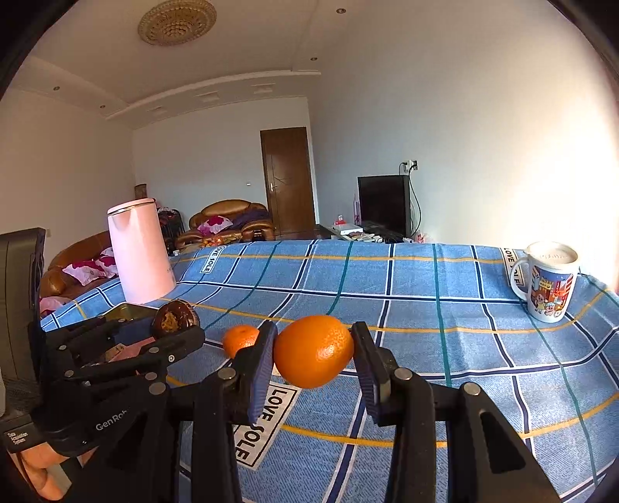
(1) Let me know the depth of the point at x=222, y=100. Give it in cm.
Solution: It's roughly 332.2 centimeters from the lens.
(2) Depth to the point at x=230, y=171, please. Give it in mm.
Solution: 3945 millimeters or so.
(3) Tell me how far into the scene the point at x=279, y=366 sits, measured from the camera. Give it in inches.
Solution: 4.0 inches or so.
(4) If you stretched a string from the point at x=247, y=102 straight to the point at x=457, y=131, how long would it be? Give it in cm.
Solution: That's roughly 404.2 centimeters.
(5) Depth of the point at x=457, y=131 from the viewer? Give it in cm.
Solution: I'd estimate 102.1 centimeters.
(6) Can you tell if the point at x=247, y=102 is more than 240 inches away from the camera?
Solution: No.
